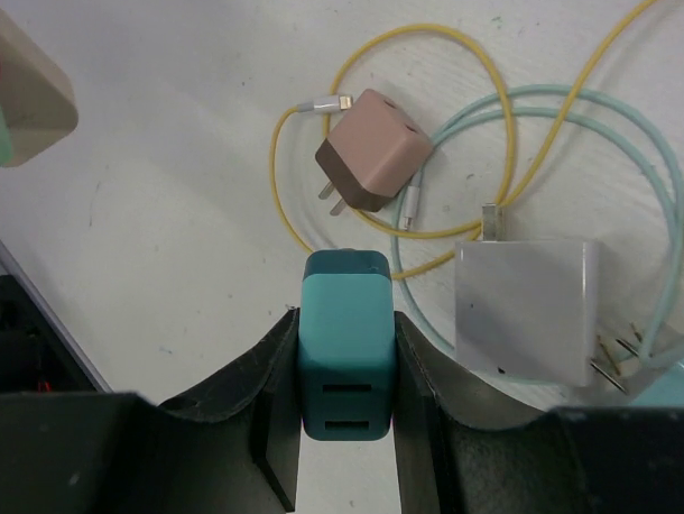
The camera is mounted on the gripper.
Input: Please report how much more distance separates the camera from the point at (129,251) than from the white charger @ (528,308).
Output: about 0.194m
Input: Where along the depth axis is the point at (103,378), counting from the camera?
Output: about 0.398m
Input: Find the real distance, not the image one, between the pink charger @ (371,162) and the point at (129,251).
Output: about 0.249m
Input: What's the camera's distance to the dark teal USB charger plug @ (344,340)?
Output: about 0.111m
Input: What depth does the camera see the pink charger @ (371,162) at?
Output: about 0.205m
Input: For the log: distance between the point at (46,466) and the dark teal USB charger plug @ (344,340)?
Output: about 0.083m
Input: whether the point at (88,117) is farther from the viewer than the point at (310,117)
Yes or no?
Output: yes
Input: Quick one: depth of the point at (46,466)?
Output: about 0.031m
